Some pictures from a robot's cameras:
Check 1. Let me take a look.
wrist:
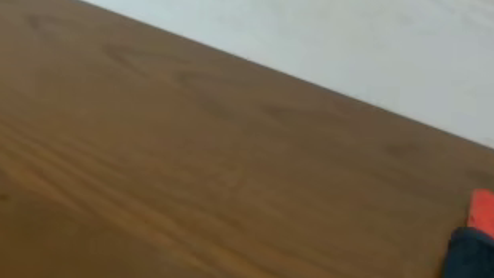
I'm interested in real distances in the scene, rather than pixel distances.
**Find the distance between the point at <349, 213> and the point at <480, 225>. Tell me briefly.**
approx 107mm

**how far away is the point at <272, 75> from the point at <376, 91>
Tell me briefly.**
125mm

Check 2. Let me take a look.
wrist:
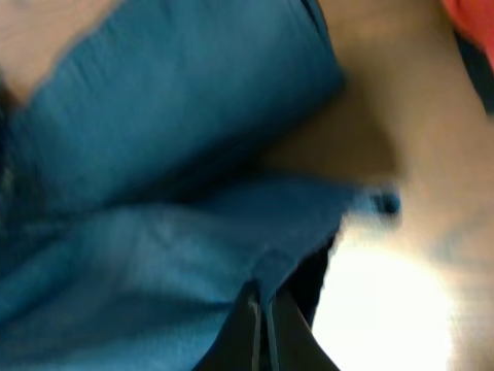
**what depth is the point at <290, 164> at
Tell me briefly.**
Roughly 355mm.

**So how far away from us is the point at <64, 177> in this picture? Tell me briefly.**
Its depth is about 486mm.

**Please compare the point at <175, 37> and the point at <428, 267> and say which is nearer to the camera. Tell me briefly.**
The point at <428, 267>, it seems.

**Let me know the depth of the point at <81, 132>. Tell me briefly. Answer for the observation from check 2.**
468mm from the camera.

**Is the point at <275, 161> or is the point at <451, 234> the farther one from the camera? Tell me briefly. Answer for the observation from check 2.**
The point at <275, 161>.

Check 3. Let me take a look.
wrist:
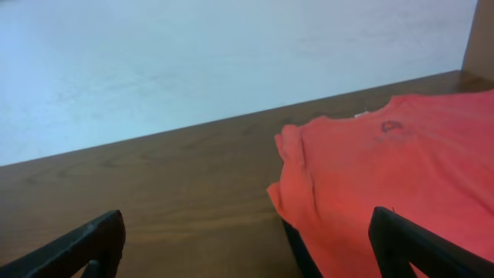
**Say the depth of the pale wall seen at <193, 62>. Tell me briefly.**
It's 559mm away.

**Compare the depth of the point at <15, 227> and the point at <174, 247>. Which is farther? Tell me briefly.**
The point at <15, 227> is further away.

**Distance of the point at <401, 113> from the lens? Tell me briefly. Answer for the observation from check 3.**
491mm, roughly.

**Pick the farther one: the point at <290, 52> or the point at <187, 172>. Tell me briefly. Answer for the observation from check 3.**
That would be the point at <290, 52>.

